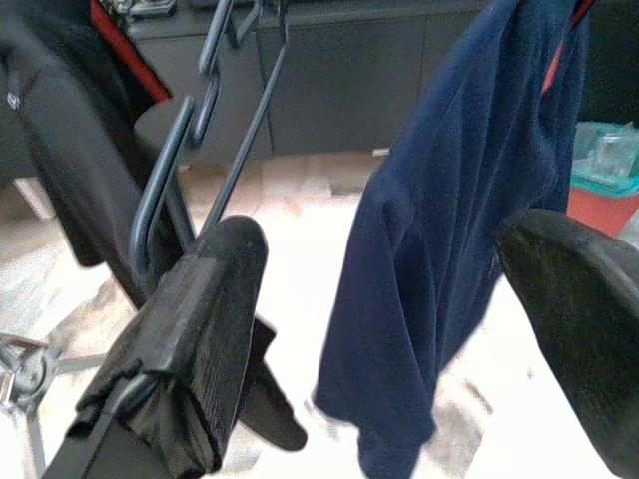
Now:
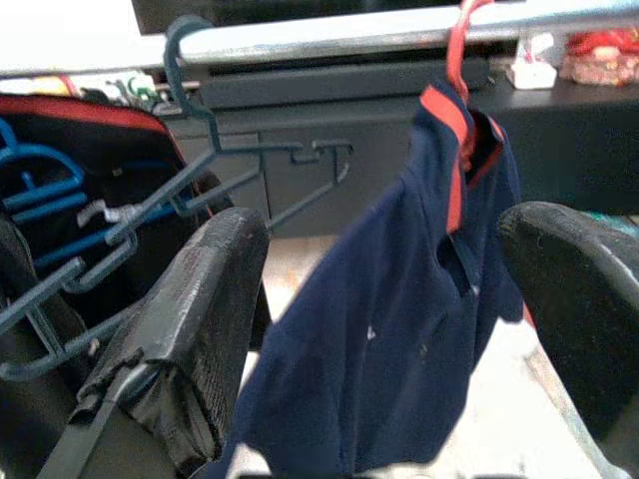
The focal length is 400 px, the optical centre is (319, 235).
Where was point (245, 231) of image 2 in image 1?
on the gripper
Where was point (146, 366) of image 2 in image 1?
on the gripper
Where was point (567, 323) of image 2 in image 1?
on the gripper
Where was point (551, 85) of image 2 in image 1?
out of view
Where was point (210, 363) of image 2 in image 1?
on the gripper
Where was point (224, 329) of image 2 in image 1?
on the gripper
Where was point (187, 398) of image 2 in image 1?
on the gripper
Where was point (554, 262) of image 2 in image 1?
on the gripper
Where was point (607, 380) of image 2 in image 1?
on the gripper
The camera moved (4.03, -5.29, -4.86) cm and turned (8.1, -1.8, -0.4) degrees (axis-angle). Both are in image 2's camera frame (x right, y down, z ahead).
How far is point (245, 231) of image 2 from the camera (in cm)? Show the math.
Match in image 1: it moves with the camera, so can't triangulate
Depth by eye ≈ 8.4 cm
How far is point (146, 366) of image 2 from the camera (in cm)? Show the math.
Match in image 1: it moves with the camera, so can't triangulate
Depth by eye ≈ 5.4 cm
